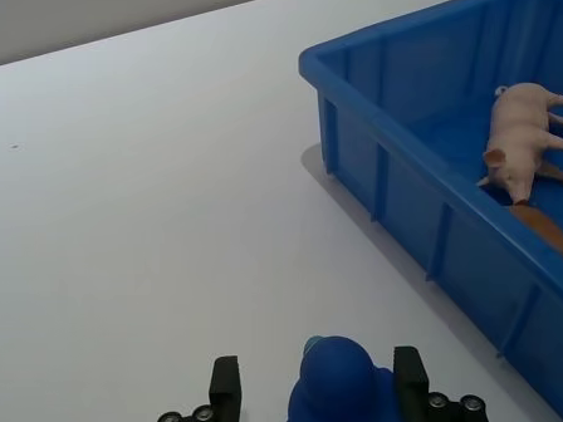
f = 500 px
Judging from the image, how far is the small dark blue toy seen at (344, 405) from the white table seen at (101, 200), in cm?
19.8 cm
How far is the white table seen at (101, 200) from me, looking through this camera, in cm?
28.9 cm
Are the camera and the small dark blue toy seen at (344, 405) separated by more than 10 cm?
yes
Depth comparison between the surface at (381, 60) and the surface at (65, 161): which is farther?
the surface at (65, 161)
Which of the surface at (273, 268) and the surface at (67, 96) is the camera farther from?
the surface at (67, 96)
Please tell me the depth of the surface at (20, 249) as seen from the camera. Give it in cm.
27.0 cm
